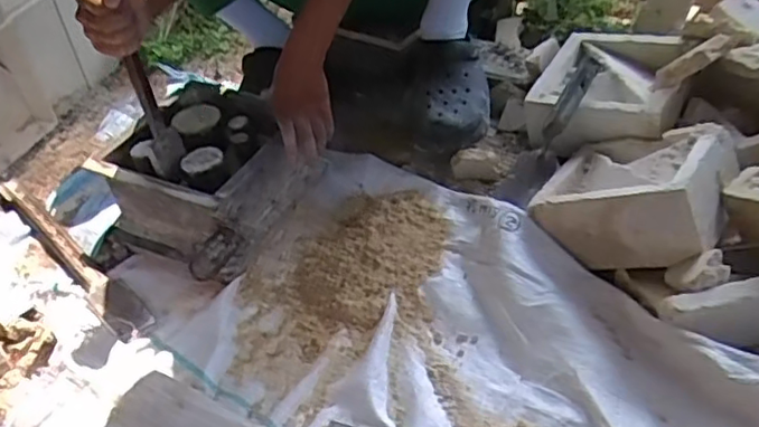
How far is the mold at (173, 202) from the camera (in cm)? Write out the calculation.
Edges: (114, 224), (277, 131)
True size ≈ 27.6 cm
Apparent size = √((277 − 114)² + (224 − 131)²) = 188 px
Focal length ≈ 690 px
Distance from the camera = focal length × true size / apparent size = 690 × 27.6 / 188 = 101.3 cm
